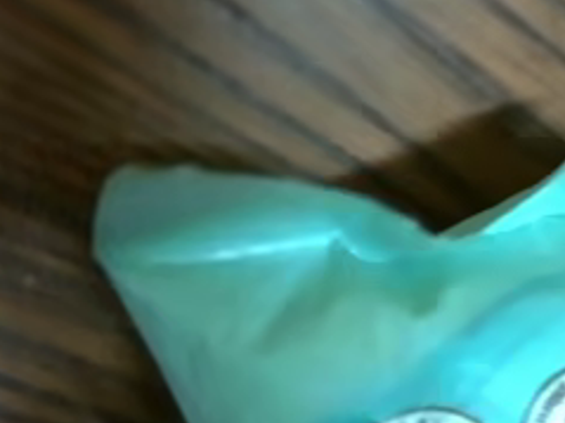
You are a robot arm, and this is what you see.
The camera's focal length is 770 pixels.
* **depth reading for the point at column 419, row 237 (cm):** 8
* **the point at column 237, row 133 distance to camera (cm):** 8
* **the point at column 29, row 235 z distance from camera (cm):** 8
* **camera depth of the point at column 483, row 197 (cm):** 9
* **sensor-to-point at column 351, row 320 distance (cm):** 8
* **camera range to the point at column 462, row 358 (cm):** 7
